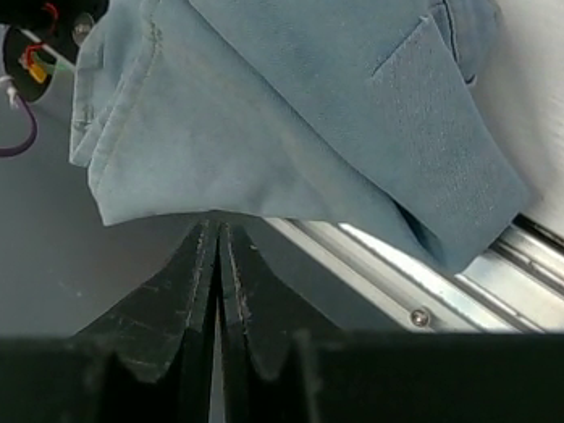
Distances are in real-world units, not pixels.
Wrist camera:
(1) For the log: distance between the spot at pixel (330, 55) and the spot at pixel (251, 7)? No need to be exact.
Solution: 6 centimetres.
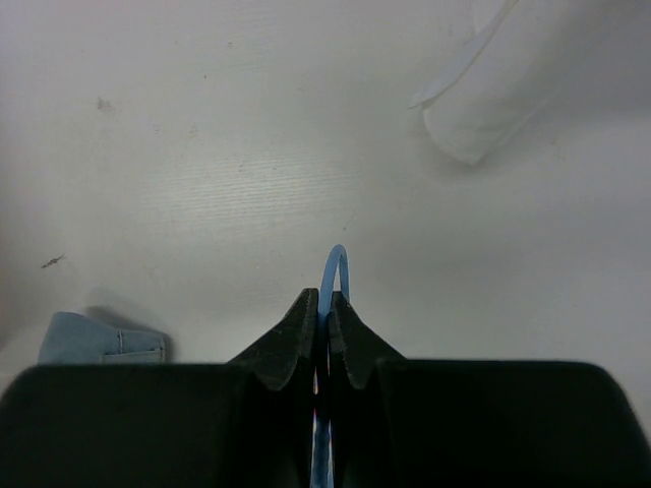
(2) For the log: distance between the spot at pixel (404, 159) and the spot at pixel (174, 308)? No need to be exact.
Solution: 28 centimetres.
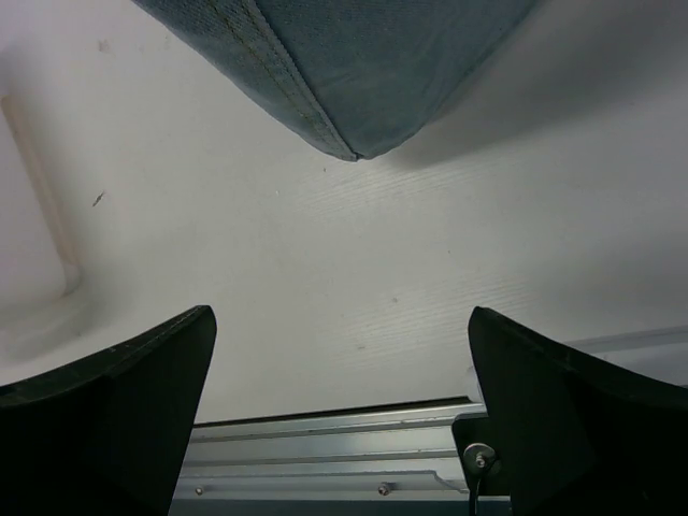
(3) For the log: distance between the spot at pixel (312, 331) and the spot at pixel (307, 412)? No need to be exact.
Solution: 9 centimetres.
